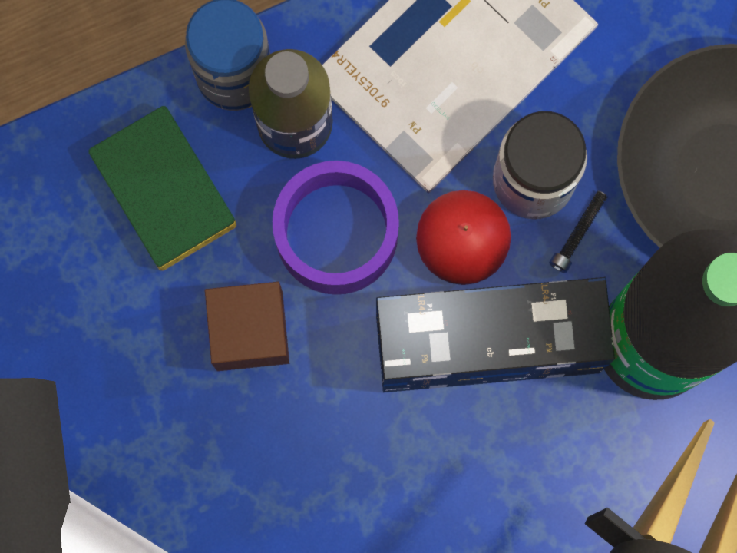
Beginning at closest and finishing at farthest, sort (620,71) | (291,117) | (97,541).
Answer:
(97,541) → (291,117) → (620,71)

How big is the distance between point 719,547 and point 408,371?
1.078 ft

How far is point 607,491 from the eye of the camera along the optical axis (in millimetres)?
1414

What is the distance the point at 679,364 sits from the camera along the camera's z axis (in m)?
1.216

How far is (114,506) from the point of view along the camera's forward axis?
141.2 centimetres

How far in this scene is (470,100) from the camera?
4.759 feet

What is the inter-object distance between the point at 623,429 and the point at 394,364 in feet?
0.661

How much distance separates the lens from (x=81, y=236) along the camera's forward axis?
1445mm

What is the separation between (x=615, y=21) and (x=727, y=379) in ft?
0.949

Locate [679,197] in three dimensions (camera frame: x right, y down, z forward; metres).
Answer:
(0.238, -0.060, 1.444)

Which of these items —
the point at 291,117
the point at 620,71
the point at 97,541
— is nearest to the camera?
the point at 97,541

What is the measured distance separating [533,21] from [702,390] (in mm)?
311

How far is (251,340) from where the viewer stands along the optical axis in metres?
1.377

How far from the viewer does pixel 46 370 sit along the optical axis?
4.687ft

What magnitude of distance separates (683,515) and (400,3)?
445mm

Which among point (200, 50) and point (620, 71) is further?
point (620, 71)

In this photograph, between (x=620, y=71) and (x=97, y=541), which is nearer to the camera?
(x=97, y=541)

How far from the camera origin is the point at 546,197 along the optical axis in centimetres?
136.2

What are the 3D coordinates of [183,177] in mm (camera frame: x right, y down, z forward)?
(-139, -75, 1426)

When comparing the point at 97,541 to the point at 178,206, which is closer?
the point at 97,541

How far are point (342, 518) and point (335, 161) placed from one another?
0.265m

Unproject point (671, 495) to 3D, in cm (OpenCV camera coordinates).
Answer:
(17.0, 12.3, 106.2)

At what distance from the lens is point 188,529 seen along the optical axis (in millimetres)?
1410
